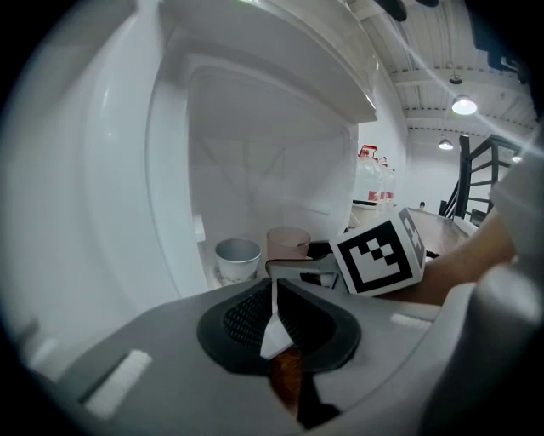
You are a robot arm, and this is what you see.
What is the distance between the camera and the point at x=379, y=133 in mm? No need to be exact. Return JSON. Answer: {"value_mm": 1125}
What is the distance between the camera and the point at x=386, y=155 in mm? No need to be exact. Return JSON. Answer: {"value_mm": 1352}
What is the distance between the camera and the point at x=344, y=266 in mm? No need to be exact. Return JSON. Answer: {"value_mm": 103}
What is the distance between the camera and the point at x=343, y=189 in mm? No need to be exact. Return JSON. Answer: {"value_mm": 211}
